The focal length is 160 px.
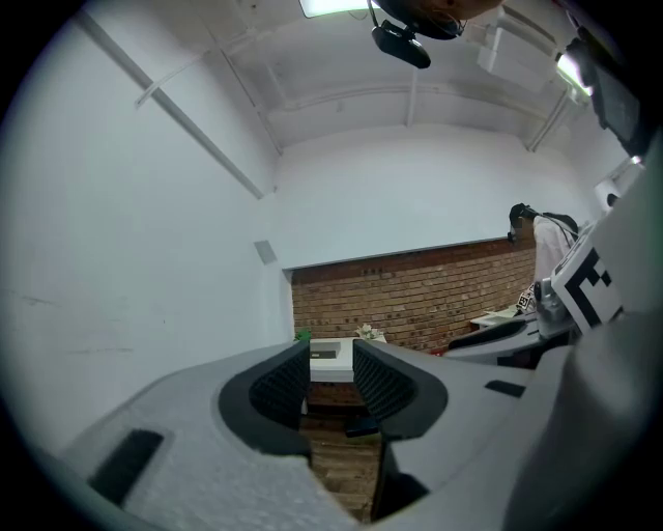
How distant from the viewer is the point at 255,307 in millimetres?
1161

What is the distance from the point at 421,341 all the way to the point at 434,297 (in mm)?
401

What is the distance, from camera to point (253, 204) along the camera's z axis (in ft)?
4.311

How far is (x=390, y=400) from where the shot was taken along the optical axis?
63mm

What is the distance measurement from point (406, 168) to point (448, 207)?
1.896 feet

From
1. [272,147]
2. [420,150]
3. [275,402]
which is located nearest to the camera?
[275,402]

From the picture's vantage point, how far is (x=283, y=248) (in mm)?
1427

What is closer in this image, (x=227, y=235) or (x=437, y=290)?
(x=227, y=235)

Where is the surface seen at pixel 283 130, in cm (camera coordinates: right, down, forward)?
(-61.8, -170.6, 157.6)

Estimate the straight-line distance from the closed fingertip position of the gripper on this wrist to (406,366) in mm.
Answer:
53

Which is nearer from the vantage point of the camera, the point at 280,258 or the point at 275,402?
the point at 275,402

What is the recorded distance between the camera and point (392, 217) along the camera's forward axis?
4.200 feet

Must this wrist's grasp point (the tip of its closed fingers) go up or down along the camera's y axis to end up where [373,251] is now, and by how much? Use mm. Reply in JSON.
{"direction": "up", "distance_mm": 159}

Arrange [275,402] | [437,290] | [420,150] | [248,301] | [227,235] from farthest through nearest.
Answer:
1. [420,150]
2. [437,290]
3. [248,301]
4. [227,235]
5. [275,402]

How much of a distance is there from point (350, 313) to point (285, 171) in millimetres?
1744

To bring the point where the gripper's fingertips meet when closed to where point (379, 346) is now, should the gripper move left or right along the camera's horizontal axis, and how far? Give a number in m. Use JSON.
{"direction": "right", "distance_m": 0.025}

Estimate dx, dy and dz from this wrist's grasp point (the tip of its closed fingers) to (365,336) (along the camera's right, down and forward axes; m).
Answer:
(0.249, 0.509, 1.026)

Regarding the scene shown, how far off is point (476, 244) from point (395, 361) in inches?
70.62

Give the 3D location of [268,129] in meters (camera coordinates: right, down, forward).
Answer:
(-0.776, -1.662, 1.485)

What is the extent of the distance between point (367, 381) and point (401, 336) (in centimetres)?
135.4

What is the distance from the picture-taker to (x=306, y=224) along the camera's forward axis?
1433 millimetres

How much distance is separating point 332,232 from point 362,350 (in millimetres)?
1310

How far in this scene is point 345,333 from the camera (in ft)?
4.265

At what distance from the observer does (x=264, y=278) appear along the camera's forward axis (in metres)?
1.349

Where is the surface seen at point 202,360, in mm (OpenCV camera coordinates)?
(-695, 517, 615)

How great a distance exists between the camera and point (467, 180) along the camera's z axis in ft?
3.934

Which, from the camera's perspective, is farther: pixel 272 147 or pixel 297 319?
pixel 272 147
